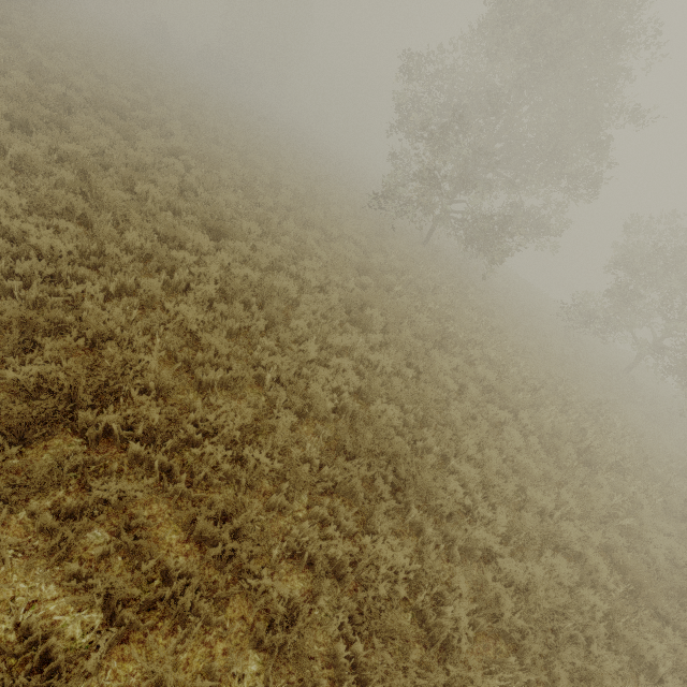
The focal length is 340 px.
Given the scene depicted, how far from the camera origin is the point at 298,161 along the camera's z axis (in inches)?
953

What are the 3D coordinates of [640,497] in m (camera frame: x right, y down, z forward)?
(7.43, 3.86, 8.60)

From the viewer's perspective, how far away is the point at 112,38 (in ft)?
83.7

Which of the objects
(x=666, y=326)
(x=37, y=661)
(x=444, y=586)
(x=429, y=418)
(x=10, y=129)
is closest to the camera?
(x=37, y=661)

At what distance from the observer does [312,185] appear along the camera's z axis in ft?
62.1

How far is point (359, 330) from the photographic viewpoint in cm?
870

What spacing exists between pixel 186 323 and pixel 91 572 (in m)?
3.59

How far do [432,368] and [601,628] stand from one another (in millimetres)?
5186

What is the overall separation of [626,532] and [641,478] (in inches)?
118

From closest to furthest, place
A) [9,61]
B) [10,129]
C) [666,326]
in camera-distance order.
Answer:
[10,129] → [9,61] → [666,326]

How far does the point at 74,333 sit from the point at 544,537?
827cm

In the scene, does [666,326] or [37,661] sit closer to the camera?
[37,661]

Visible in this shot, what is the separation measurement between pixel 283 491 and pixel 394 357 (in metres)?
4.51

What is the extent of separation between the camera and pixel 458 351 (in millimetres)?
10703

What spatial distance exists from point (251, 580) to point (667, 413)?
22.7 metres

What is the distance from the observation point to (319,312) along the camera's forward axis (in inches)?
340

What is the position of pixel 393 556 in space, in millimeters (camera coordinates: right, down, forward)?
(650, 2774, 4473)

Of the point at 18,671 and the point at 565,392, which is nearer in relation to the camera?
the point at 18,671

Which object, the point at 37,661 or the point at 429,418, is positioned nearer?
the point at 37,661

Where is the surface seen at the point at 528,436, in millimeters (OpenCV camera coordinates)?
(4944, 2479, 9172)

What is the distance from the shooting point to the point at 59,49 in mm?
15484

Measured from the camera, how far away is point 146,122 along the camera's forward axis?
13258 millimetres

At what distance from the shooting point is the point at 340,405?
6297mm
